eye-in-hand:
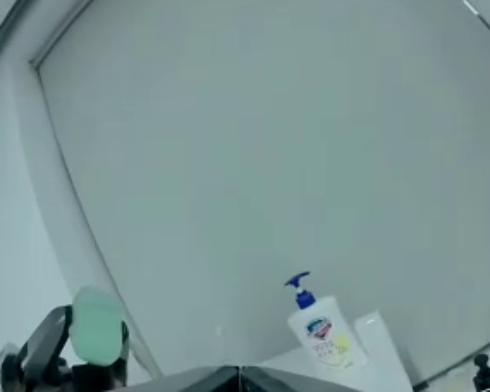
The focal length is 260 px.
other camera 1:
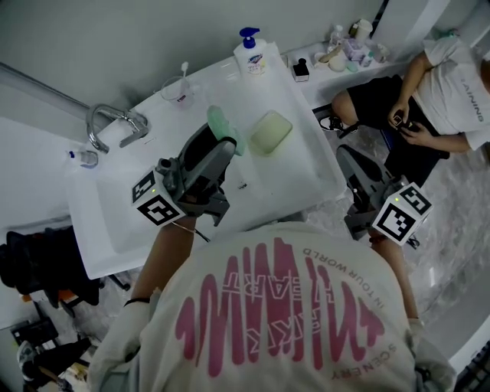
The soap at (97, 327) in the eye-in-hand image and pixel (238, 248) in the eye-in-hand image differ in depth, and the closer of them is the soap at (97, 327) in the eye-in-hand image.
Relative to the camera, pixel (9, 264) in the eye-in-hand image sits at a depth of eighty-eight centimetres.
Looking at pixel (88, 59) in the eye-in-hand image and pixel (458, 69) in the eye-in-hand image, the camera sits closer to pixel (458, 69) in the eye-in-hand image.
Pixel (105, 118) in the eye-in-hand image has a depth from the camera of ninety-seven centimetres.
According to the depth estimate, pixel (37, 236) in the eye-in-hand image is seventy-nine centimetres from the camera.
